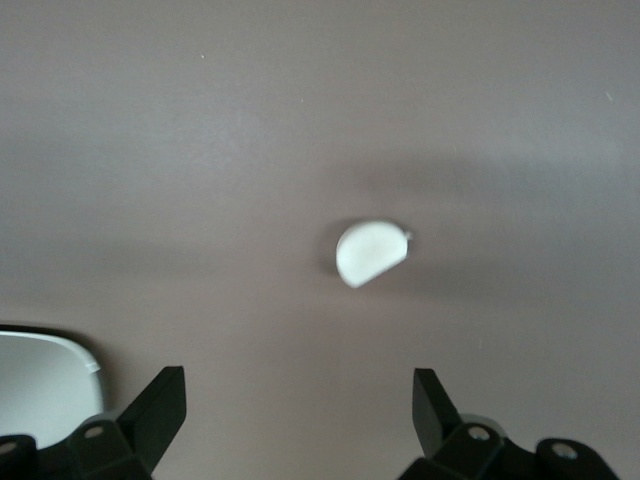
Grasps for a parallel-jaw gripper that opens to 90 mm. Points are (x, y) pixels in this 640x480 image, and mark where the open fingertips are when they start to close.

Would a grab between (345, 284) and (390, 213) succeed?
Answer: Yes

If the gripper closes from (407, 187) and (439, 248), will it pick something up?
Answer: No

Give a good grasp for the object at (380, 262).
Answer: [[348, 215], [385, 273]]

